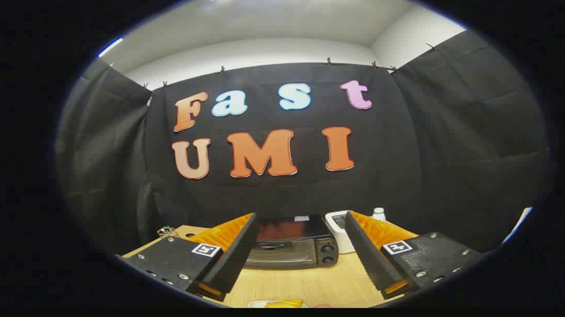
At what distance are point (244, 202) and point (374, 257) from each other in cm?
96.3

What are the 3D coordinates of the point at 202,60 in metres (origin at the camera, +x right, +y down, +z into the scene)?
(-0.876, -1.144, 1.331)

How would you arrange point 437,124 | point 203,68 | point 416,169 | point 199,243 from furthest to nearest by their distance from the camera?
point 203,68 → point 416,169 → point 437,124 → point 199,243

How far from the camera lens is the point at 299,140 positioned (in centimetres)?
95.7

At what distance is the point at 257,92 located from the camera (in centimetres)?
99.8

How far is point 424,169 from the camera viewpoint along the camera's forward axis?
2.651ft

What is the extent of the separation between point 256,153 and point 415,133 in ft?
3.499

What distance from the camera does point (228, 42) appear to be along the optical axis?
1.353 metres

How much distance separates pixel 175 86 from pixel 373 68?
1571 millimetres

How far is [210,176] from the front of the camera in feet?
3.232

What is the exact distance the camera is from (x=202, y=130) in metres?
1.011

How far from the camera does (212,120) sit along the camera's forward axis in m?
1.011

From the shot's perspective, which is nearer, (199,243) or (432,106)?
(199,243)

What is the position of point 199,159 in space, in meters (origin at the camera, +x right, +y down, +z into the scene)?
(-0.533, 0.007, 0.997)

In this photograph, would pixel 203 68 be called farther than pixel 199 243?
Yes

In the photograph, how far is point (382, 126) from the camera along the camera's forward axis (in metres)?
0.922

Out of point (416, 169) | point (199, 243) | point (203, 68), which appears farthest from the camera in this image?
point (203, 68)

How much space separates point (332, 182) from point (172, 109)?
4.181 feet

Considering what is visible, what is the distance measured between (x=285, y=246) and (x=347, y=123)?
0.842m

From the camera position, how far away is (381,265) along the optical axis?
0.059m

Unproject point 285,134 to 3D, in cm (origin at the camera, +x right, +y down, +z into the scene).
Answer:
(1.3, -15.8, 96.5)

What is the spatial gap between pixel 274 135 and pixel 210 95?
0.581 m

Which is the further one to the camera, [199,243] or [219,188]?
[219,188]
